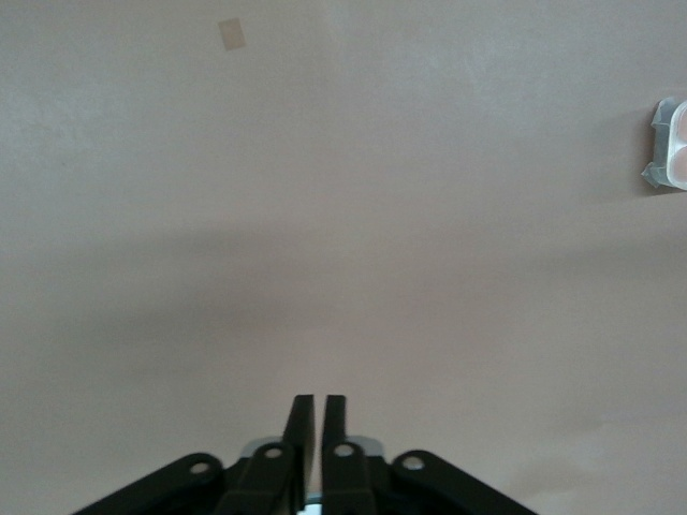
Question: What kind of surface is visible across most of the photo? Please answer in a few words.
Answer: A plain, light greyish-beige surface

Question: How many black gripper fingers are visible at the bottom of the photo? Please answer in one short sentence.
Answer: There are two black gripper fingers visible.

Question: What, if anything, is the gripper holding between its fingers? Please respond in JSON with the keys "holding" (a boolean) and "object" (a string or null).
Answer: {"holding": false, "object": null}

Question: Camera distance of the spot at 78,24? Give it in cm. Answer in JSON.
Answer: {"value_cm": 45.0}

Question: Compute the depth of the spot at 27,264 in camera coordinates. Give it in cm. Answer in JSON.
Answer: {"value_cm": 52.5}

